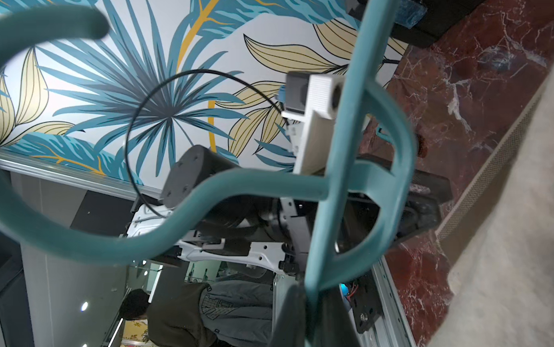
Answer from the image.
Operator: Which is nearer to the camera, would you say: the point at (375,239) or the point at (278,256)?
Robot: The point at (375,239)
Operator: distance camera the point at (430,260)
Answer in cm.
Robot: 35.9 centimetres
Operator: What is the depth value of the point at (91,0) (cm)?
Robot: 56.8 centimetres
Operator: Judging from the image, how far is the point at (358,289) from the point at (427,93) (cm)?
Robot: 34.9 centimetres
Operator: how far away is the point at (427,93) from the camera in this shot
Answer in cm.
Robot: 43.4 centimetres
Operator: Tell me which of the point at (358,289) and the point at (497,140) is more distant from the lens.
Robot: The point at (358,289)
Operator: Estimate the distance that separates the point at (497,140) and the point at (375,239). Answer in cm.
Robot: 31.1 centimetres
